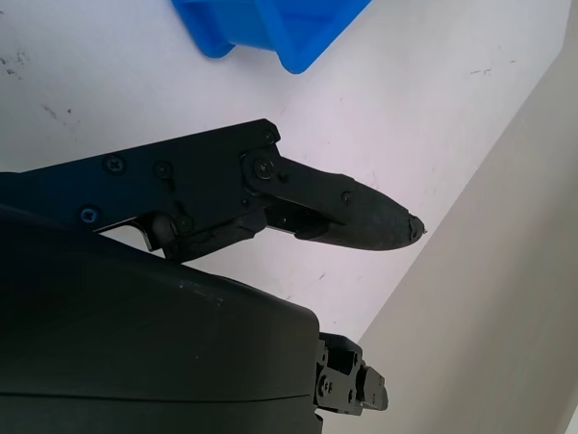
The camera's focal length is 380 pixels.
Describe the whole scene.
A black robotic gripper with jointed, screwed-together fingers reaches in from the left over a pale, lightly scuffed surface. Part of a blue plastic object shows at the top edge. A plain greyish area lies beyond the slanted edge of the surface on the right.
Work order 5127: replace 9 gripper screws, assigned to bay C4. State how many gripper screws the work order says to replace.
9 screws
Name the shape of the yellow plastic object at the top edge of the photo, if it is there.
There's no yellow one; that plastic object is blue.
How far into the scene is point x=280, y=93, counting from the camera, in centimetres?
27.2 cm
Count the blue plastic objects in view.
There is one blue plastic object in view.
